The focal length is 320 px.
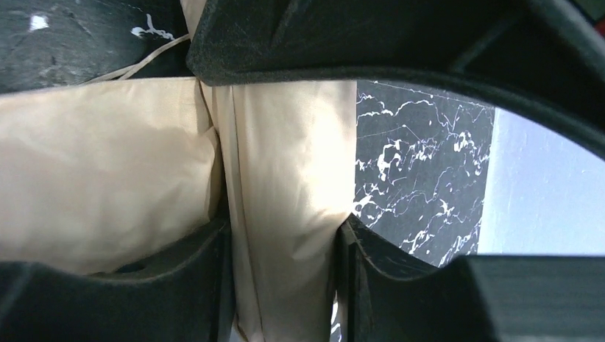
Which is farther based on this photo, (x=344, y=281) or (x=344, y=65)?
(x=344, y=281)

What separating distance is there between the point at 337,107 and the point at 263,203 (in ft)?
0.146

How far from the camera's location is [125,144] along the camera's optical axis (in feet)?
0.366

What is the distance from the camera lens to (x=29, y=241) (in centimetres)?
9.7

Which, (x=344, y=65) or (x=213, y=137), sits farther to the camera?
(x=213, y=137)

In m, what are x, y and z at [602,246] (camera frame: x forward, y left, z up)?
(0.480, -0.459, -0.116)

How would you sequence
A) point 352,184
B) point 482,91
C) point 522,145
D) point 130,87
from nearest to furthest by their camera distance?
point 482,91 → point 130,87 → point 352,184 → point 522,145

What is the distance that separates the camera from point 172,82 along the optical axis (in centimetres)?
12.1

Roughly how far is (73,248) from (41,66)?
0.058 m

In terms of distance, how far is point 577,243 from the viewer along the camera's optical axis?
0.499 metres

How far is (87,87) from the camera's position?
0.339ft

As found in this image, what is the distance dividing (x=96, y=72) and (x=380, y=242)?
0.109m

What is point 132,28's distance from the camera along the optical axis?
115mm

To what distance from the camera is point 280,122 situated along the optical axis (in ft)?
0.362

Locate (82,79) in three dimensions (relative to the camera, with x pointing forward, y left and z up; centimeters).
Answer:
(10.6, 7.3, 3.1)

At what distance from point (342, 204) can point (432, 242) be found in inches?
11.95

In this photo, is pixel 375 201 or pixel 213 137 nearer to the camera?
pixel 213 137

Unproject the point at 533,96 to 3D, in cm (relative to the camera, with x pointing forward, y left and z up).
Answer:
(5.8, -4.3, 1.4)

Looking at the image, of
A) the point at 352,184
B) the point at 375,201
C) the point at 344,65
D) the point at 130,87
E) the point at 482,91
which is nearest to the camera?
the point at 482,91

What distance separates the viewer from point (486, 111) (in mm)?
491

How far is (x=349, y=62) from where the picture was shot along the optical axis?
0.083 m

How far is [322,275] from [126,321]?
7.8 centimetres
